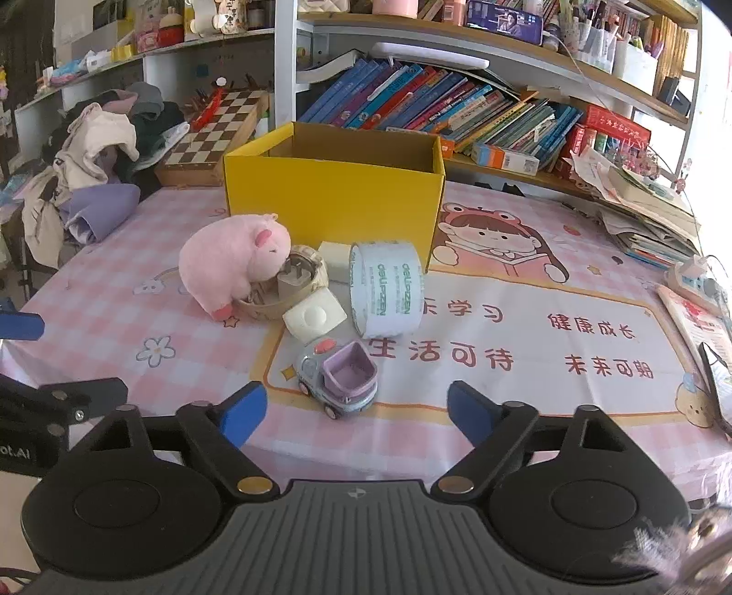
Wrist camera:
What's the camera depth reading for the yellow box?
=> I'd say 0.342 m.
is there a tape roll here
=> yes
